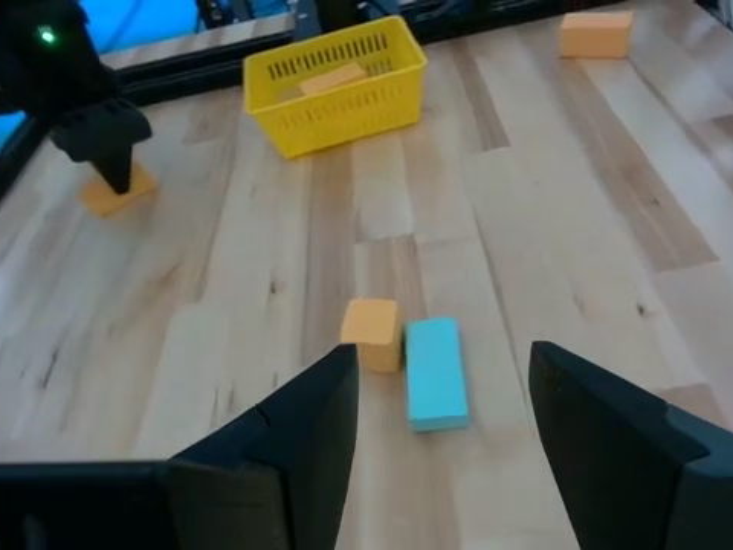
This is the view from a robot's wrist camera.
point column 19, row 54 compared to point column 74, row 503, nearer	point column 74, row 503
point column 329, row 309 camera distance	32 cm
point column 377, row 448 depth value	25 cm
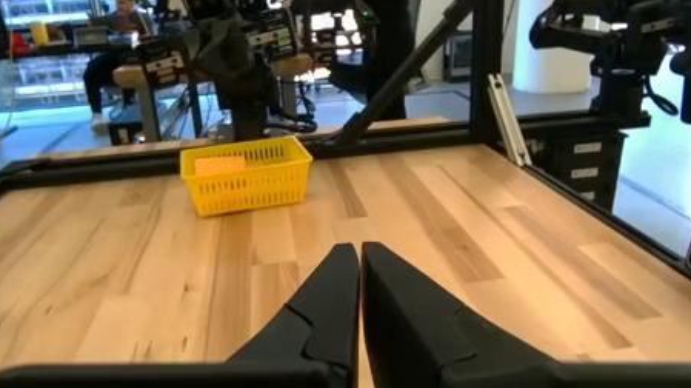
point column 296, row 231 compared to point column 317, row 324, nearer	point column 317, row 324
point column 554, row 288 camera distance	43 cm
point column 587, row 110 depth value	86 cm
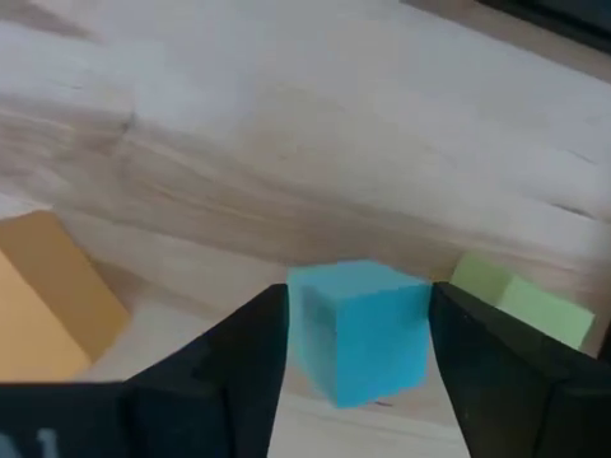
point column 573, row 354 compared to point column 159, row 235, nearer	point column 573, row 354
point column 390, row 392 camera distance	11 cm
point column 530, row 424 depth value	6 cm
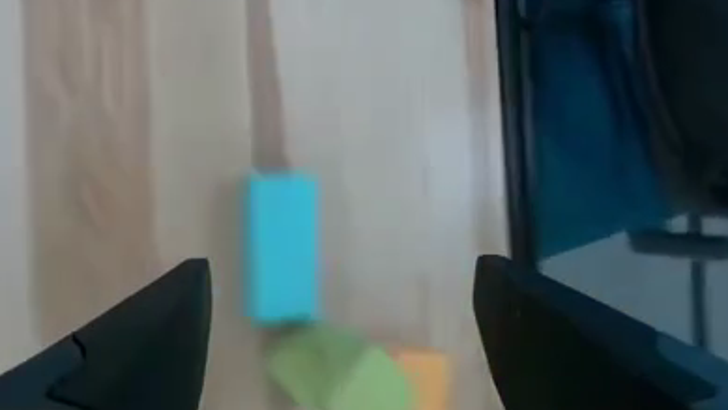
point column 130, row 397 compared to point column 87, row 6, nearer	point column 130, row 397
point column 182, row 131 camera distance	24 cm
point column 216, row 43 depth value	25 cm
